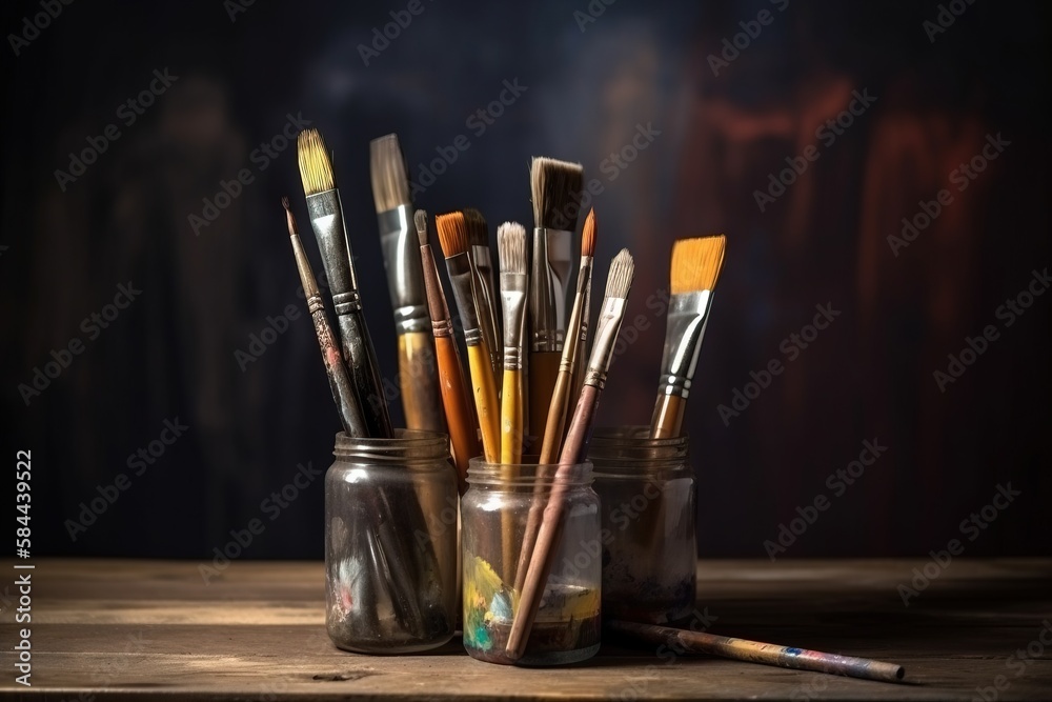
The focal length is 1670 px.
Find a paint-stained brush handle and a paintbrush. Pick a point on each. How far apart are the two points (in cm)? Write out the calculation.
Paint-stained brush handle: pixel (761, 652), depth ≈ 80.2 cm
Paintbrush: pixel (357, 428), depth ≈ 83.9 cm
Difference in the image plane ≈ 22.4 cm
Depth difference = 83.9 - 80.2 = 3.7 cm
Straight-line distance = √(difference in the image plane² + depth difference²) = √(22.4² + 3.7²) = 22.7 cm
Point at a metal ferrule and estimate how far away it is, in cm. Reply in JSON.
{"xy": [404, 269], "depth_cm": 89.6}
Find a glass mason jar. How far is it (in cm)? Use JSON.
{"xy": [390, 543], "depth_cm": 82.8}
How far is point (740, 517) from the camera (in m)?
1.056
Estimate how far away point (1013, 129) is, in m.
1.050
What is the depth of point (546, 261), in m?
0.860
